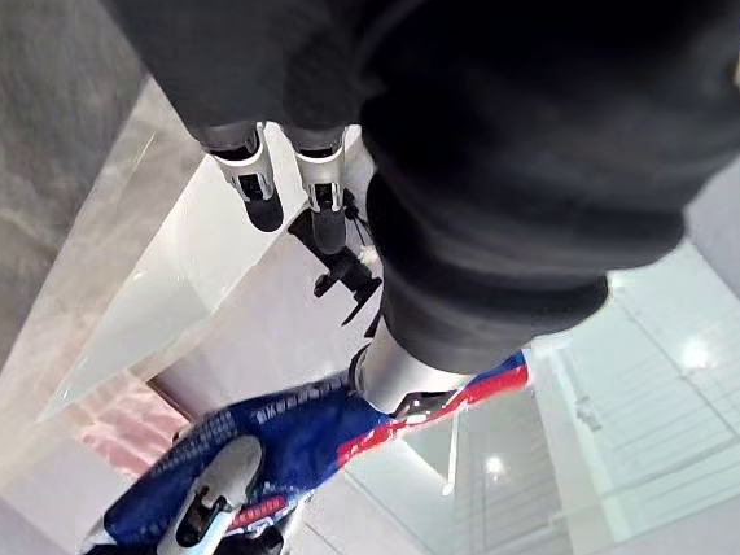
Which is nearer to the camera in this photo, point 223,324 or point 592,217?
point 592,217

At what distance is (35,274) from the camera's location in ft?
0.725

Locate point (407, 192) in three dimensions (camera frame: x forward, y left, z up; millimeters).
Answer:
(67, -6, 14)

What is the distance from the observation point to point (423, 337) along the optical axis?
3.62 inches

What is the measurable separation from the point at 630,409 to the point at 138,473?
3.637 ft

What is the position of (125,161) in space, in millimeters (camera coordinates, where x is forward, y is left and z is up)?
(199, 120, 56)

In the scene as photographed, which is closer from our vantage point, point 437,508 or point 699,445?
point 699,445

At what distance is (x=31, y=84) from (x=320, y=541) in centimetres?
114.7

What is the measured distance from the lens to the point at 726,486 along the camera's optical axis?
0.780 metres

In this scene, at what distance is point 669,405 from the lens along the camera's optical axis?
2.512 ft

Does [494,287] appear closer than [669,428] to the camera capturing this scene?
Yes

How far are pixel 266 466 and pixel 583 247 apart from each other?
0.180m

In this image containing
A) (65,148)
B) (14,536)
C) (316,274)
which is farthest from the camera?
(14,536)

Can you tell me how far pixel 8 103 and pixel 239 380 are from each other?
28.02 inches

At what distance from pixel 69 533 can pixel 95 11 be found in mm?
1578

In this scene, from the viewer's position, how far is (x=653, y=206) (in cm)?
6.2

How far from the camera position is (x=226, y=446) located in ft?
0.634

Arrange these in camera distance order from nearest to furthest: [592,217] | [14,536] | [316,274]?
[592,217] → [316,274] → [14,536]

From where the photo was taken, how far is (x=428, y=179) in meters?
0.063

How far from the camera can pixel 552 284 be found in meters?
0.073

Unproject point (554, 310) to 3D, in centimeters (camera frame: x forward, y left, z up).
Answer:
(7.6, -3.6, -0.6)

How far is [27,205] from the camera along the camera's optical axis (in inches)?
8.04

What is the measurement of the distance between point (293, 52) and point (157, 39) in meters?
0.025
